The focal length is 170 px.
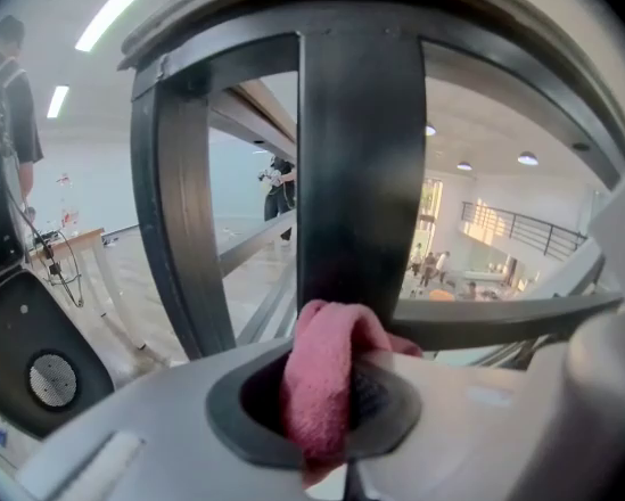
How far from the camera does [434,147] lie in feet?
17.68

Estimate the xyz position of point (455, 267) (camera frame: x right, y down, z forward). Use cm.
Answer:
(732.5, 81.3, 733.5)

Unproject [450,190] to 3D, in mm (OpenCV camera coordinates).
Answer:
(6157, -2672, 6317)

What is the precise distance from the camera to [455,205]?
645.3cm

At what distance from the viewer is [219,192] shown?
4767mm

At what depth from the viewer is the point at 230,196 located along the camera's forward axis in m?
4.76

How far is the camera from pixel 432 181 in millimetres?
6458

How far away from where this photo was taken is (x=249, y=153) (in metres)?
4.28

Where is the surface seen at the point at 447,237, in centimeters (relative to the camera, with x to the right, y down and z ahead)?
(645.3, -63.9, 701.2)

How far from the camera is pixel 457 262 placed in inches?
285.53

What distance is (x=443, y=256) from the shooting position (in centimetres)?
733.5

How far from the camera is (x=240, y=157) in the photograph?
14.268ft
